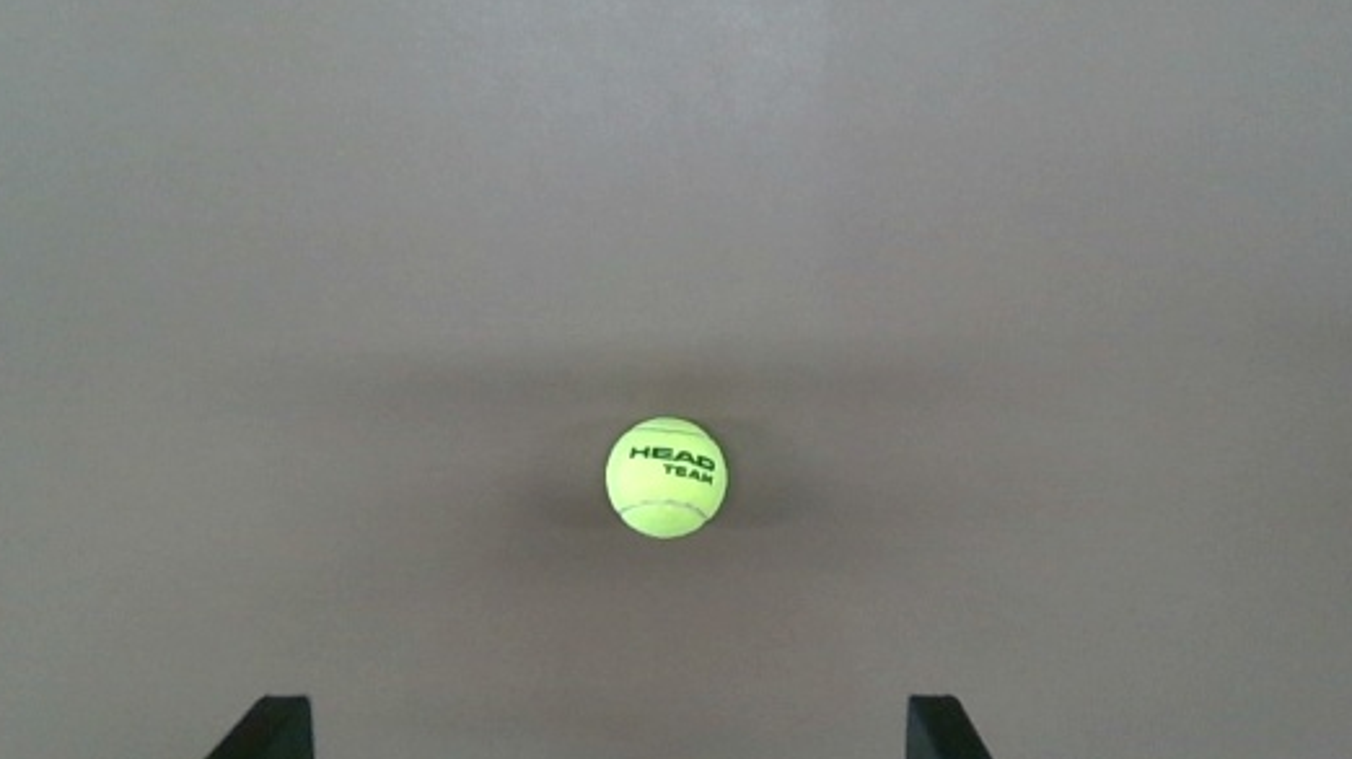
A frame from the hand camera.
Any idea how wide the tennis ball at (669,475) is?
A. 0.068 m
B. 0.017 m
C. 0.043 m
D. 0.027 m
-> A.
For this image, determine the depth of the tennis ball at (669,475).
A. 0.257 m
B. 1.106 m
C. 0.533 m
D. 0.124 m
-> C.
